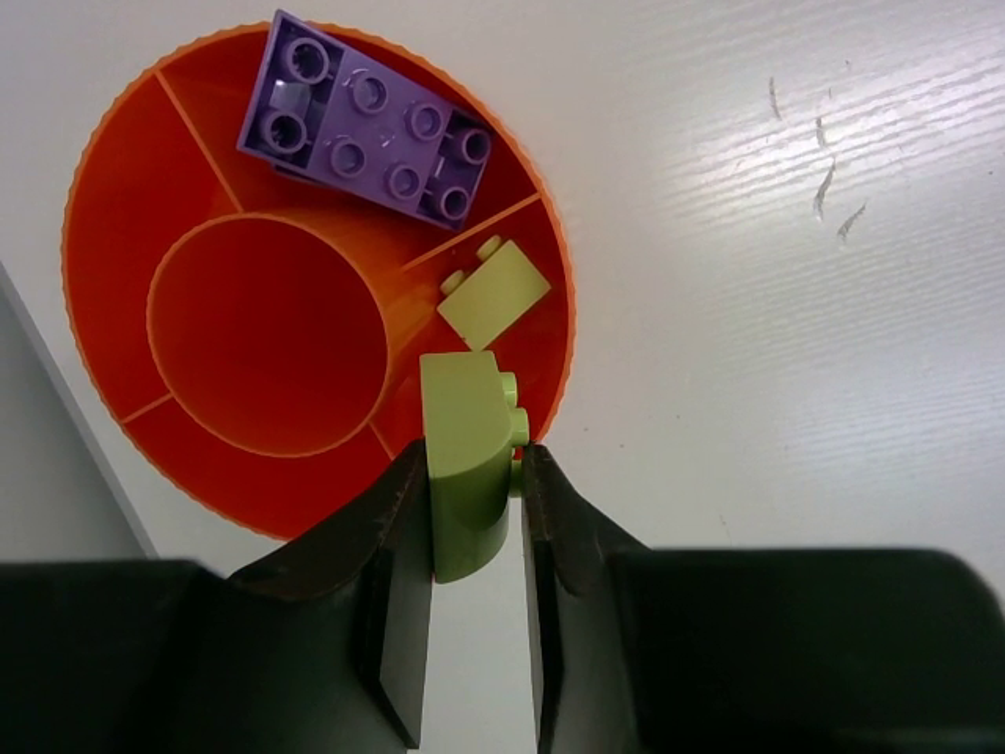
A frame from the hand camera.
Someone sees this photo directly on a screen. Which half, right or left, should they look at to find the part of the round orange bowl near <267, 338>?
left
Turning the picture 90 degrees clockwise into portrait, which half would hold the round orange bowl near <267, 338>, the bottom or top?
top
